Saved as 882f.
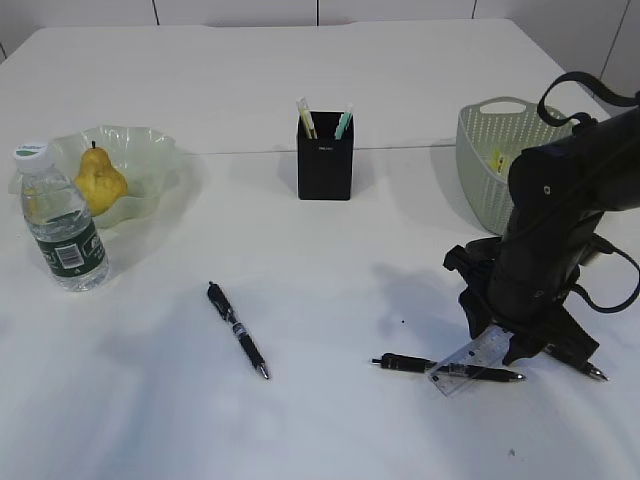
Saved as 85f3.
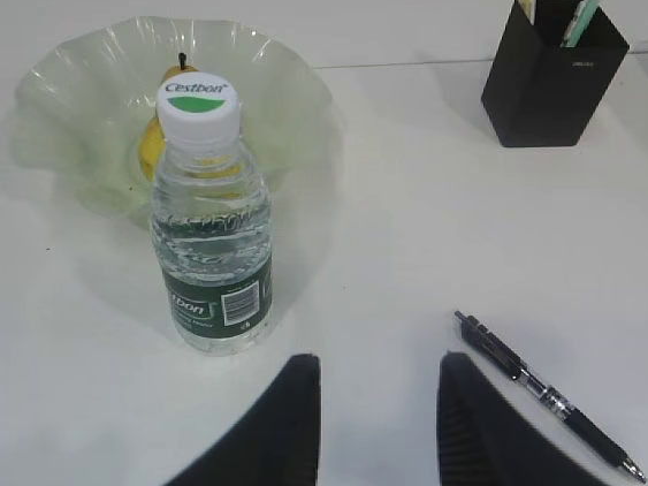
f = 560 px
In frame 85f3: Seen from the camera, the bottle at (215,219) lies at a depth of 26 cm.
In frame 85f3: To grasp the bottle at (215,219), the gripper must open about 5 cm.
